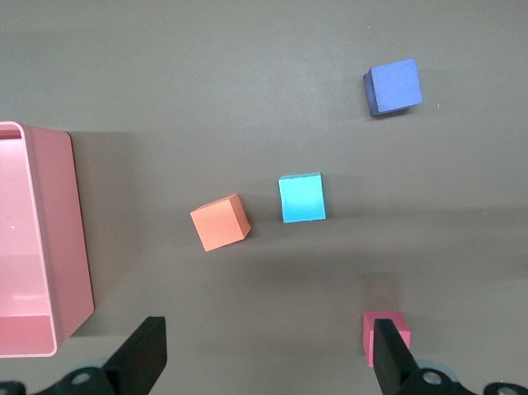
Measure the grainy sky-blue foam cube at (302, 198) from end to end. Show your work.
True span ≈ 6.4 cm
Edge pixels: (299, 175), (305, 221)
Apparent span = √((305 - 299)² + (221 - 175)²) = 46 px
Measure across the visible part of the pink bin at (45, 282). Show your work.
True span ≈ 31.5 cm
Edge pixels: (47, 129), (47, 355)
Apparent span = 355 - 129 = 226 px
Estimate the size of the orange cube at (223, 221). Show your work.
True span ≈ 7.2 cm
Edge pixels: (198, 231), (244, 214)
Apparent span = √((244 - 198)² + (231 - 214)²) = 49 px
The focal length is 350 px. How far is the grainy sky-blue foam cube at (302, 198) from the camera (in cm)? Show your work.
Distance from the camera = focal length × true span / apparent span = 350 × 6.4 / 46 = 48.7 cm
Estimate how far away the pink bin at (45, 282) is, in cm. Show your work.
Distance from the camera = focal length × true span / apparent span = 350 × 31.5 / 226 = 48.8 cm
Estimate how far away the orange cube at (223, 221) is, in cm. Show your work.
Distance from the camera = focal length × true span / apparent span = 350 × 7.2 / 49 = 51.4 cm
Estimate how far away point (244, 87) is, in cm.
52.0
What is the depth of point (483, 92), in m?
0.51
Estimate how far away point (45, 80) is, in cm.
53.0
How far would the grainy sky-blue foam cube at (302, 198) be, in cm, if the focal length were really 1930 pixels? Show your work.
Distance from the camera = focal length × true span / apparent span = 1930 × 6.4 / 46 = 268.5 cm
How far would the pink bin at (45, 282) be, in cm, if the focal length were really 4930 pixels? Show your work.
Distance from the camera = focal length × true span / apparent span = 4930 × 31.5 / 226 = 687.1 cm
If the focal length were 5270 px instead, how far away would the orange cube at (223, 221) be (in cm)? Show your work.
Distance from the camera = focal length × true span / apparent span = 5270 × 7.2 / 49 = 774.4 cm
